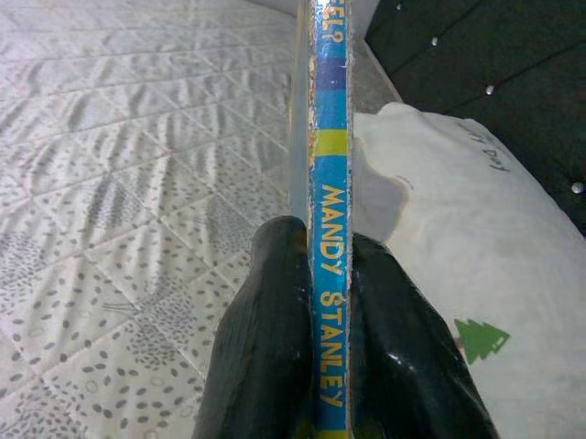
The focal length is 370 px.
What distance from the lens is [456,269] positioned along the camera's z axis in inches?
15.94

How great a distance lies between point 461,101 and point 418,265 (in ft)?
1.80

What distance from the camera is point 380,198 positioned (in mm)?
511

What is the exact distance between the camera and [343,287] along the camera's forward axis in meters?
0.07

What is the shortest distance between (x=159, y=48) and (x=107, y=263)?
1.836ft

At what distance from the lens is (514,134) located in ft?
2.22

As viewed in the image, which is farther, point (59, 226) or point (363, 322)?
point (59, 226)

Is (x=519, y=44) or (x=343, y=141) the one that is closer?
(x=343, y=141)

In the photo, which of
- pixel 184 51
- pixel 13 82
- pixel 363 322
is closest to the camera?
pixel 363 322

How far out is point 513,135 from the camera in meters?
0.68

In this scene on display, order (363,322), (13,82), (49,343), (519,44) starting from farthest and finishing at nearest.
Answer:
(519,44)
(13,82)
(49,343)
(363,322)

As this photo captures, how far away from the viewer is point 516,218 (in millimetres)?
445

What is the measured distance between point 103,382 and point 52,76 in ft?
1.69

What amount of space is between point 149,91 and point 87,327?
452 mm

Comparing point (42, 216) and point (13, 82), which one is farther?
point (13, 82)

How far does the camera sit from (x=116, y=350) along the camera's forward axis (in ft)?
1.15

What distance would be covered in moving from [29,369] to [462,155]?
55.9 cm

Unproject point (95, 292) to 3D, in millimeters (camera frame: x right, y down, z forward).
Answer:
(-211, 75, 382)

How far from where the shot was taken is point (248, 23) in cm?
104.5

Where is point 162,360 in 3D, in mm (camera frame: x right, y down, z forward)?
(-133, 137, 359)

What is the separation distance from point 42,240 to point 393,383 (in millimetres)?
452

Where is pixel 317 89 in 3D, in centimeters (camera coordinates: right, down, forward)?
(0.4, -2.7, 7.5)

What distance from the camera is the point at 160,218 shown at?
0.47m
